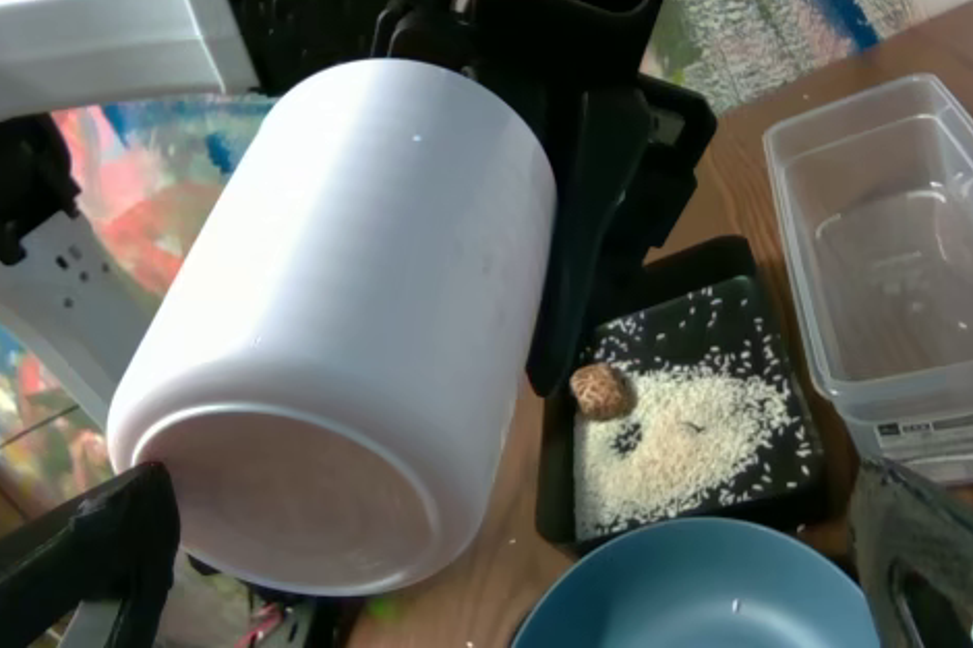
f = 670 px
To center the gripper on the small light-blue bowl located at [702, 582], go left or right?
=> Right
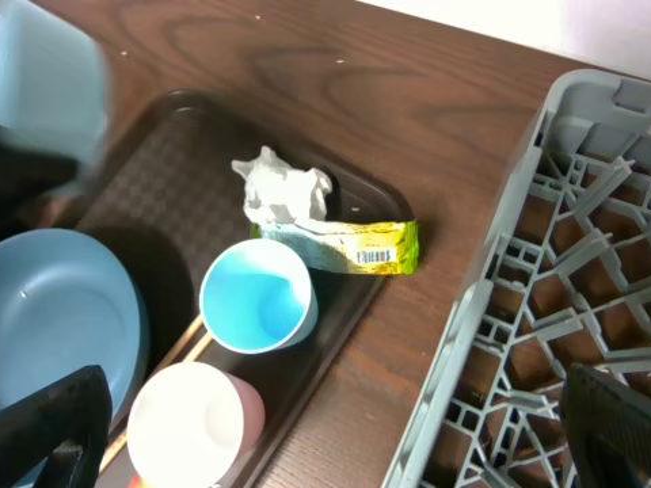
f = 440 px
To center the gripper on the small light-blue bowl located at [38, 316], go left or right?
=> Left
